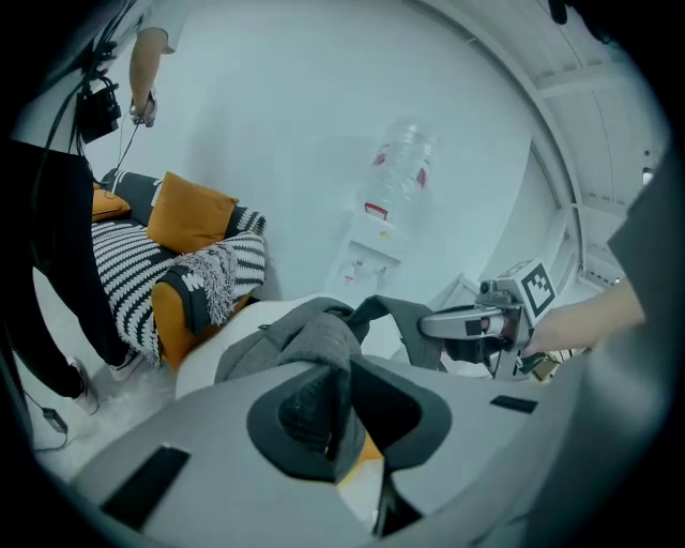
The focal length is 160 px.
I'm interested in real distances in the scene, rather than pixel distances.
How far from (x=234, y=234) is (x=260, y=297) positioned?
0.450 meters

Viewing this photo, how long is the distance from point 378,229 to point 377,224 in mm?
21

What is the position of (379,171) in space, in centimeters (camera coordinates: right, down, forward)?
(16.2, -40.4, 58.4)

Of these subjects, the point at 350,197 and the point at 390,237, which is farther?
the point at 350,197

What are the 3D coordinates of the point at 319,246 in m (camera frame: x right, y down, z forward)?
(-0.115, -0.142, 0.917)

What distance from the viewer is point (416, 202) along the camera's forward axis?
615mm

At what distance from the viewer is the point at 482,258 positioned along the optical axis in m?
1.067

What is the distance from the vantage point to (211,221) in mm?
596

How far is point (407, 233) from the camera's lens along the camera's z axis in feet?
2.082

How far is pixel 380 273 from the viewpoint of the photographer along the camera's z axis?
0.675 meters

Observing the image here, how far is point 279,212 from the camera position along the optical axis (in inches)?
32.46

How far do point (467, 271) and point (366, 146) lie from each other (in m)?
1.162

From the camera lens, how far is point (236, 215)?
73.7 cm

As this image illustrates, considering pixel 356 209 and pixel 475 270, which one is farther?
pixel 475 270

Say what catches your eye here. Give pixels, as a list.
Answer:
- grey strap fabric [311, 344]

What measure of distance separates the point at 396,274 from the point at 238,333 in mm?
636

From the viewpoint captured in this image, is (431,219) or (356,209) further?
(431,219)

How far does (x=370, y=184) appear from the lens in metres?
0.623
